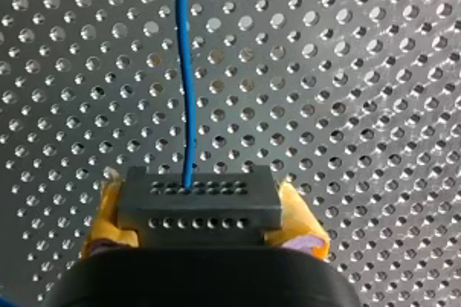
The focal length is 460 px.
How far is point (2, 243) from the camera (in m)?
0.358
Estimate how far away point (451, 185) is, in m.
0.330
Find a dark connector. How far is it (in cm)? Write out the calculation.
Position in the image: (202, 196)
Edges: (118, 207), (279, 205)
Span in the image = √((279 − 118)² + (207 − 205)²) = 161 px
Actual span ≈ 4.2 cm
Depth = focal length × actual span / span in the image = 460 × 4.2 / 161 = 12.0 cm
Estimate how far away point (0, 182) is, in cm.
33.8
